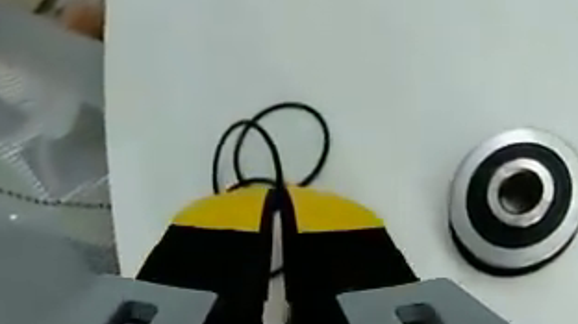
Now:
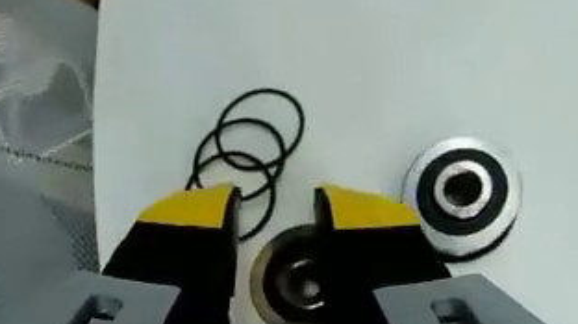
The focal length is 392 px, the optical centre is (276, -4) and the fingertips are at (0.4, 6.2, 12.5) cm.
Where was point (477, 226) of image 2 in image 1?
[541, 234]
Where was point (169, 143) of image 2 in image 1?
[186, 167]
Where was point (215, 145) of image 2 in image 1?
[234, 167]
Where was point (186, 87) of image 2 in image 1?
[199, 107]
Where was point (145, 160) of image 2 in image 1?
[162, 185]
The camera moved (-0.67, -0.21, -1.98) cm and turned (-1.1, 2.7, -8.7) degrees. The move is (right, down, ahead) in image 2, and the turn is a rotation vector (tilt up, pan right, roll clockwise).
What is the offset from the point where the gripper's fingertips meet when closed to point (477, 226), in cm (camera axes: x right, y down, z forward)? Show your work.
In image 1: (541, 234)
Lens distortion: too large to triangulate
Estimated depth ≈ 9.5 cm
Right of the camera ≈ 6.3 cm
Down from the camera ≈ 7.2 cm
From the fingertips = (right, down, depth) - fingertips = (6.3, 7.2, 9.5) - (0.4, 6.2, 12.5) = (5.9, 1.0, -3.0) cm
If I closed now, would that point be between the fingertips? no
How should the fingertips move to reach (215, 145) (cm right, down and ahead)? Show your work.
In image 1: (234, 167)
Lens distortion: large, but it has little effect on this depth
With the camera's turn undone = (234, 167) rotated by (1.1, -2.7, 8.7) degrees = (191, 150)
Disparity in x = 191 - 215 = -24 px
Pixels from centre = 191 - 276 = -85 px
Depth = (focal length · move right - pixels from centre · move ahead) / disparity = (392 · (-0.67) - (-85) · (-1.98)) / (-24) = (-262.64 - 168.3) / (-24) = -430.94 / (-24) = 18.0 cm
Right of the camera ≈ -3.0 cm
Down from the camera ≈ 7.3 cm
From the fingertips = (right, down, depth) - fingertips = (-3.0, 7.3, 18.0) - (0.4, 6.2, 12.5) = (-3.4, 1.1, 5.5) cm
If I closed now, would that point be between the fingertips? no
